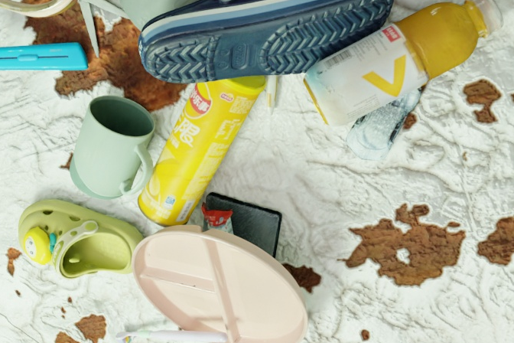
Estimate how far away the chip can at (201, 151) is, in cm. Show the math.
Edge pixels: (245, 76), (159, 225)
Real size across the view: about 19.8 cm
Apparent size = sqrt((245 - 159)^2 + (225 - 76)^2) = 172 px
Focal length: about 700 px
Distance from the camera = focal length * real size / apparent size = 700 * 19.8 / 172 = 80.6 cm
